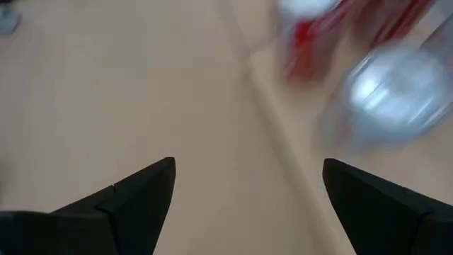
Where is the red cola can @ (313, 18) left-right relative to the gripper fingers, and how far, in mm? 52 millimeters right
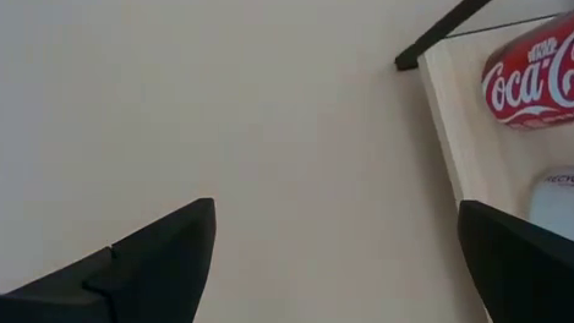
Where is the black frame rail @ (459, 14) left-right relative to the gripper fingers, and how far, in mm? 84 millimeters right
